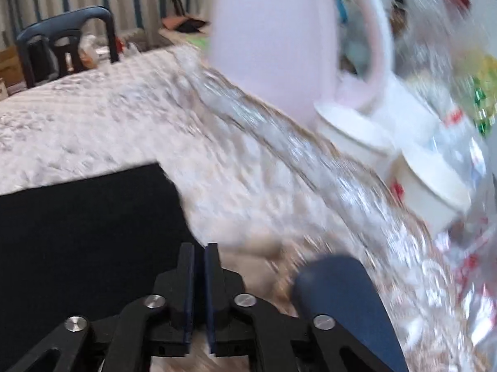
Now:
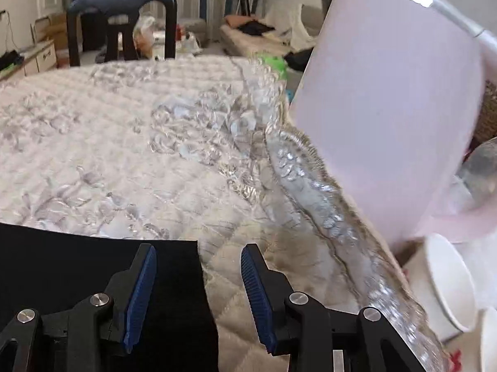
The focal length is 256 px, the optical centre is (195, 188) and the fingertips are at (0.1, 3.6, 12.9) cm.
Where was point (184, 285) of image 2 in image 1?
[155, 192]
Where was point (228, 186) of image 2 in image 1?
[177, 130]
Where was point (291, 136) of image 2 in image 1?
[208, 74]
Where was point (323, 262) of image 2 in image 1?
[252, 147]
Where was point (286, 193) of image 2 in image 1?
[214, 112]
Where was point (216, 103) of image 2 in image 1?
[158, 82]
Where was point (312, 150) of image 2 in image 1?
[221, 77]
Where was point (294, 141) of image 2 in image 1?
[210, 76]
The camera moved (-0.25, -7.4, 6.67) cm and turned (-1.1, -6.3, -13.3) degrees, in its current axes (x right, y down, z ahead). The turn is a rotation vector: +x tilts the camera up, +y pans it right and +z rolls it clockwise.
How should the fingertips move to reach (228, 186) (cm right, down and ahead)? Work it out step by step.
Same point in image 1: (177, 130)
Lens distortion: small
With the camera's turn undone = (177, 130) rotated by (1.1, 6.3, 13.3) degrees = (219, 125)
Shift in y = 125 - 186 = -61 px
Pixels from centre = 125 - 188 = -63 px
Depth = (focal length * move down - pixels from centre * move ahead) / shift = (256 * (-7.4) - (-63) * 6.67) / (-61) = (-1894.4 - (-420.21)) / (-61) = -1474.19 / (-61) = 24.2 cm
Right of the camera = (x - centre x) * depth / focal length = (228 - 195) * 24.2 / 256 = 3.1 cm
Down from the camera = (y - centre y) * depth / focal length = (186 - 188) * 24.2 / 256 = -0.2 cm
Offset = (right, down, depth) - fingertips = (3.1, -0.2, 24.2) - (0.1, 3.6, 12.9) = (3.0, -3.8, 11.3) cm
Between the fingers? no
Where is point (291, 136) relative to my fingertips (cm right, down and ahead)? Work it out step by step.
Same point in image 1: (208, 74)
Lens distortion: too large to triangulate
Estimated depth: about 16.4 cm
Right of the camera: about 6.6 cm
Down from the camera: about -3.6 cm
Offset = (right, down, depth) - fingertips = (6.6, -3.6, 16.4) - (0.1, 3.6, 12.9) = (6.5, -7.2, 3.5) cm
Between the fingers? no
